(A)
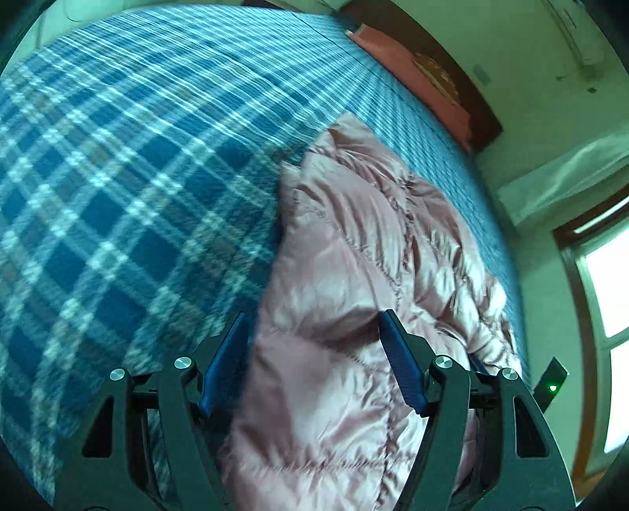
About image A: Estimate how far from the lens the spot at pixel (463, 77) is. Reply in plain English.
Close to 115.1 cm.

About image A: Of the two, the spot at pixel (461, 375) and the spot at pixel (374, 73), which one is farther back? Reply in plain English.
The spot at pixel (374, 73) is more distant.

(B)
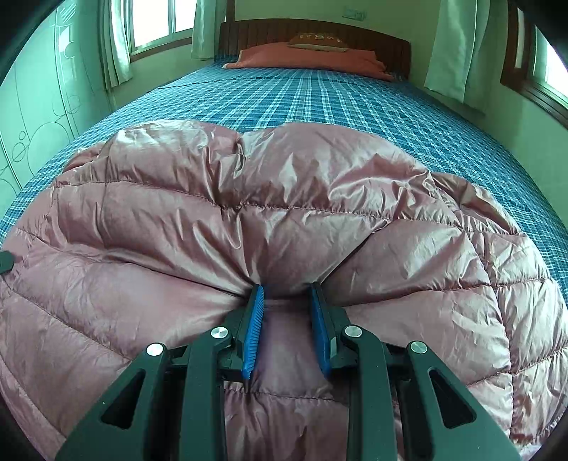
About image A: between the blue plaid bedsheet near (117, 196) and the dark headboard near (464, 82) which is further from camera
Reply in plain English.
The dark headboard is farther.

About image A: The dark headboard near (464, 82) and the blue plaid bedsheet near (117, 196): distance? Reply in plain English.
It's about 204.9 cm.

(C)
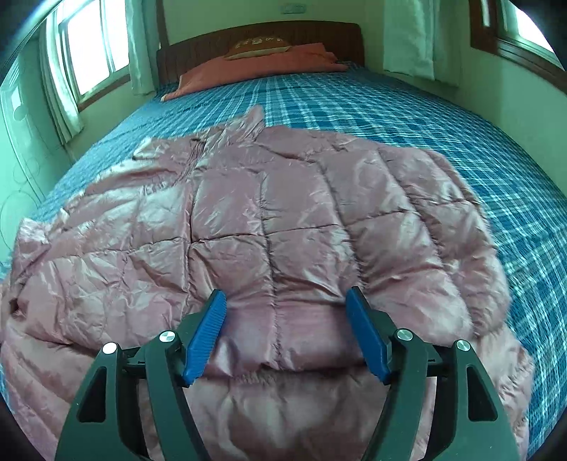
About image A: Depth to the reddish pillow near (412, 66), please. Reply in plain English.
Approximately 96.9 cm.

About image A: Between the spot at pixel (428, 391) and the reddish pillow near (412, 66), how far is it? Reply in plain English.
My estimate is 153.4 cm.

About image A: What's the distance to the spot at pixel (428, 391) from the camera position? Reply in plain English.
Depth: 6.5 cm.

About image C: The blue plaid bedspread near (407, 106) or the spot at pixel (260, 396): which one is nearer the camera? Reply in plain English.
That would be the spot at pixel (260, 396).

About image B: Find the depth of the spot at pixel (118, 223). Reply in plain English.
About 12.0 cm.

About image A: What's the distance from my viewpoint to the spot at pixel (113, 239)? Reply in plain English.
Maybe 9.1 cm.

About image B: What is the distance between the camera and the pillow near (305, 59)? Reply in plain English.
Close to 87.8 cm.

